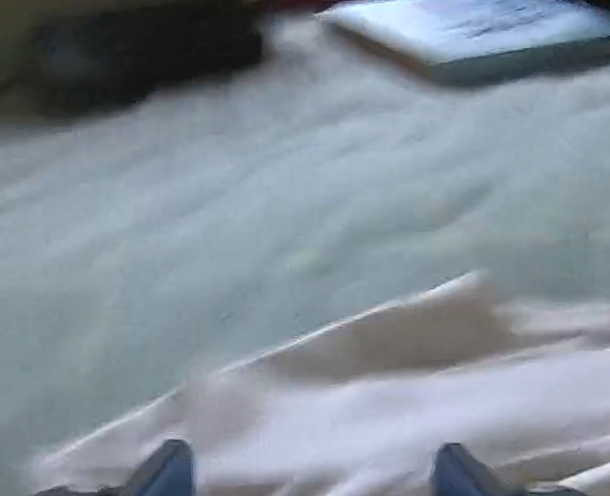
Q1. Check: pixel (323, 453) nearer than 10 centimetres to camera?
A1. No

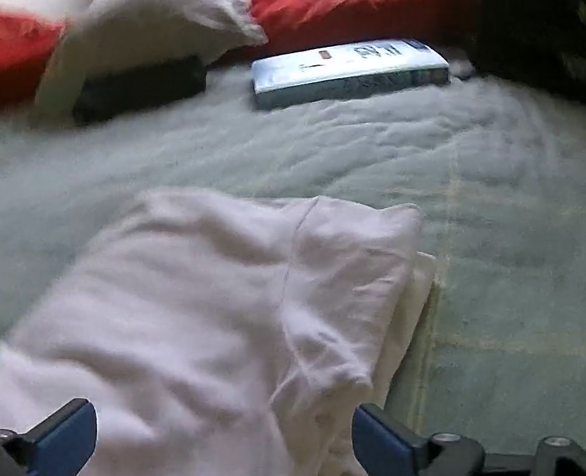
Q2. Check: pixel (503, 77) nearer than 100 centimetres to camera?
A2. Yes

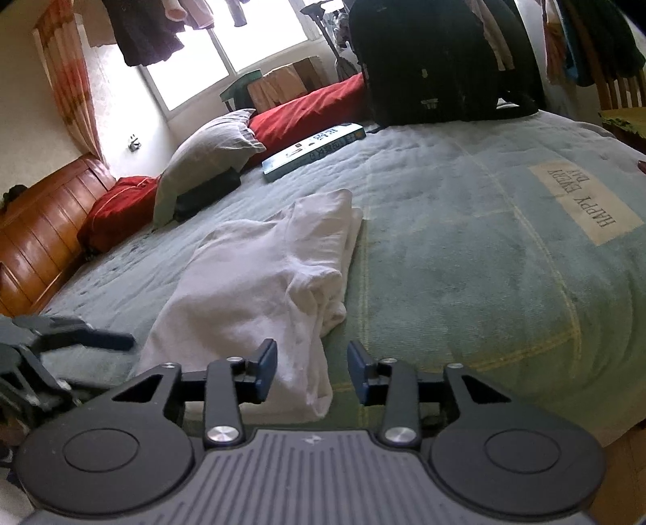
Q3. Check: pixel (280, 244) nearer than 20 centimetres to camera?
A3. No

